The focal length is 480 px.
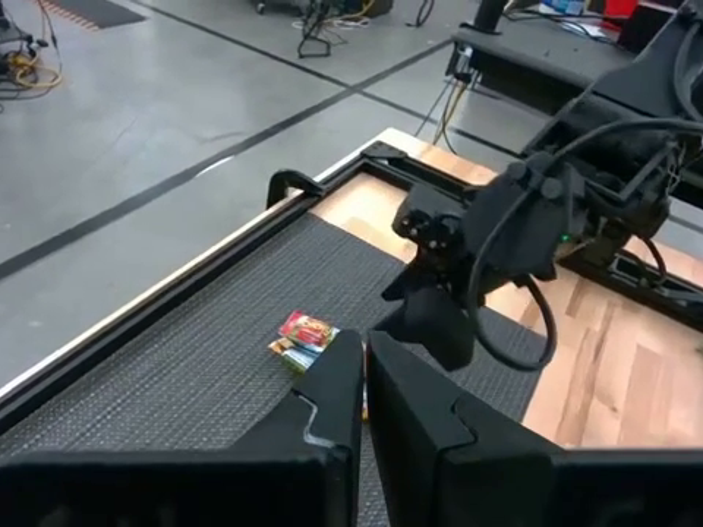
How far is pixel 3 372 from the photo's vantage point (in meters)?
1.281

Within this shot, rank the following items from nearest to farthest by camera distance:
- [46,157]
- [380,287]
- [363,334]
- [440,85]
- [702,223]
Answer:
[363,334] → [380,287] → [46,157] → [702,223] → [440,85]

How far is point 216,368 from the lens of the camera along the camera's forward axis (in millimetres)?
459

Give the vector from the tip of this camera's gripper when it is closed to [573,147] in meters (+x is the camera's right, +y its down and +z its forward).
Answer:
(0.148, -0.099, 0.222)

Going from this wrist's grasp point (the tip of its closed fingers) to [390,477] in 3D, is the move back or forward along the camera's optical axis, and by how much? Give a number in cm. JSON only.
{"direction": "back", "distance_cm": 2.7}

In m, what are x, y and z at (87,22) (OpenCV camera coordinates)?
(-1.900, -1.733, 3.273)

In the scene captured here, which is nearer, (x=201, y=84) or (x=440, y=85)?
(x=201, y=84)

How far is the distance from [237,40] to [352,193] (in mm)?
3300

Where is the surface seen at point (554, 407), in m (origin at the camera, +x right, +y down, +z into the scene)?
(0.210, 0.150, 0.503)

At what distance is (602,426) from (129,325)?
0.491 m

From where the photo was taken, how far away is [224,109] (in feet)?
8.816

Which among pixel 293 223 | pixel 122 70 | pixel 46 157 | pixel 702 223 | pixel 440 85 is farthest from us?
pixel 440 85

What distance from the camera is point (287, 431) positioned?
0.061 m

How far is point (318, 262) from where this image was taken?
1.971ft

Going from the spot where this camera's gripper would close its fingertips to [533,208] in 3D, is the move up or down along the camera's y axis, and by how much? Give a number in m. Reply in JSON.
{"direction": "up", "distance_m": 0.054}

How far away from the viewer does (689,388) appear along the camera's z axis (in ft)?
1.835

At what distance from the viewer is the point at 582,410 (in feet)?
1.664

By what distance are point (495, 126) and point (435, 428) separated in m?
3.397

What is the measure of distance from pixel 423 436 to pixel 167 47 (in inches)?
146.00

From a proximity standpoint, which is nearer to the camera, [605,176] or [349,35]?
[605,176]

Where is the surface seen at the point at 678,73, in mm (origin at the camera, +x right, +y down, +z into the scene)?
(226, -132, 342)

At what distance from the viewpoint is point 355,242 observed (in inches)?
25.38

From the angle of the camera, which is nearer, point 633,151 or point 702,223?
point 633,151

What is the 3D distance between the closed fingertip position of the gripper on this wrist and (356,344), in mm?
13

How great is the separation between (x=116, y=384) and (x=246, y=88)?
281.3 cm

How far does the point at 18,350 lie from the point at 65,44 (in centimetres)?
248.7

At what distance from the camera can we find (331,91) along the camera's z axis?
3107 millimetres
